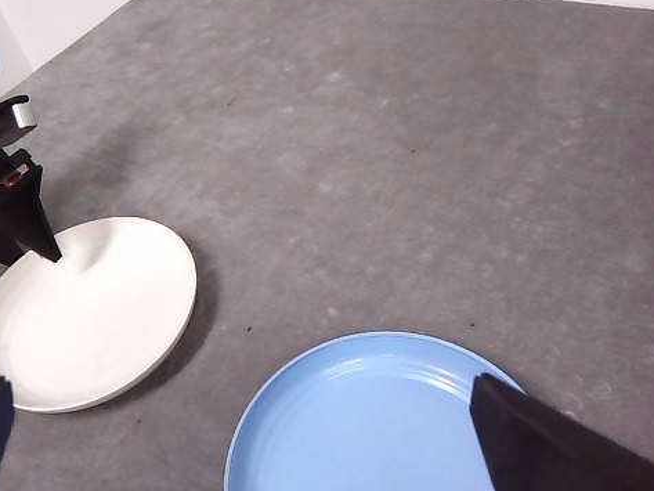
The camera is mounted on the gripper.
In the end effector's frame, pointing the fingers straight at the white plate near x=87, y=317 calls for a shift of 13.4 cm left and 18.2 cm down.
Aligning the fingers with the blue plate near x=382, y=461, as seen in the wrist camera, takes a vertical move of 20.0 cm down.
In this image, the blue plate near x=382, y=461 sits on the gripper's right.
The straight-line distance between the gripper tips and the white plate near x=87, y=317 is 44.1 cm.
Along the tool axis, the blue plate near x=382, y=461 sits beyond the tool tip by 21.7 cm.
